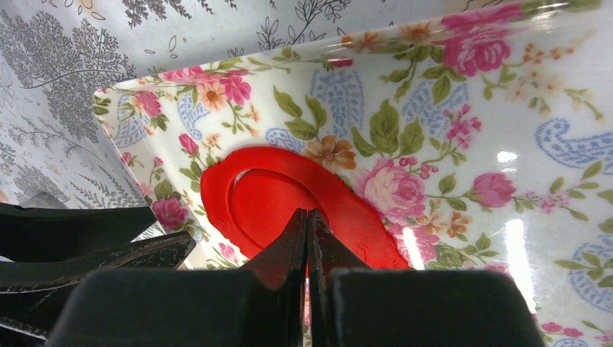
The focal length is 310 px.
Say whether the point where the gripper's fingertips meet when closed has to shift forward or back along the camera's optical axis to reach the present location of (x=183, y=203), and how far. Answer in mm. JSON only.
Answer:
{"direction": "forward", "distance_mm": 70}

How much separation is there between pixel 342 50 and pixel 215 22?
0.197ft

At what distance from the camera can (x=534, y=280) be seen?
0.132 metres

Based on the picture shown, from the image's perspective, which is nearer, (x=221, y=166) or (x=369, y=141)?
(x=369, y=141)

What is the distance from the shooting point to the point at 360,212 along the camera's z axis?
0.149 m

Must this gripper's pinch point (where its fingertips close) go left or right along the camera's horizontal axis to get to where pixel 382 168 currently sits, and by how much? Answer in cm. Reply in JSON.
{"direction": "right", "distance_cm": 3.2}

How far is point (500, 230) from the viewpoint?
0.126 meters

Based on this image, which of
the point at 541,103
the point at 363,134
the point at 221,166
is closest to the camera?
the point at 541,103

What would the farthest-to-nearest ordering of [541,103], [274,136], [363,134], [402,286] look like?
1. [274,136]
2. [363,134]
3. [541,103]
4. [402,286]

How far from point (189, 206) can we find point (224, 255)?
46 mm

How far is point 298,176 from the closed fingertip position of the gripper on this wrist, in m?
0.020

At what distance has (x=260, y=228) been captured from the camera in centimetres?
18.8

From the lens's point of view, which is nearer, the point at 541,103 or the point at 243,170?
the point at 541,103

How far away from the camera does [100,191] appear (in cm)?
27.5

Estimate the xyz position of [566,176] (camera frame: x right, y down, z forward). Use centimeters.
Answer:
(8.8, 0.0, 10.5)

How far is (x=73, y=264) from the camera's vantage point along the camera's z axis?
158 mm

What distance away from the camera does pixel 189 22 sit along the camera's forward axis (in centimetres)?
13.8

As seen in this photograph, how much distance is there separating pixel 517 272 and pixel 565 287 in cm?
1.7

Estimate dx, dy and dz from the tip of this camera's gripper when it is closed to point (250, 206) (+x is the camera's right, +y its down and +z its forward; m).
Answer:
(-0.033, -0.001, 0.032)

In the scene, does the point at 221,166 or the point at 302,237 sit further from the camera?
the point at 221,166

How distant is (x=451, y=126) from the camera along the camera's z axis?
11.3cm

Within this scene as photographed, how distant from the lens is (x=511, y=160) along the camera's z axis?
11.0 centimetres

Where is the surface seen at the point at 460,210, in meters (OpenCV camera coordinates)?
(0.063, 0.014, 0.129)

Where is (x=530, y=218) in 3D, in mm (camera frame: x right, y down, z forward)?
(84, 16, 118)

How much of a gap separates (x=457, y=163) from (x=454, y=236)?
37 millimetres

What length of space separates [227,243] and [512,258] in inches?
6.68
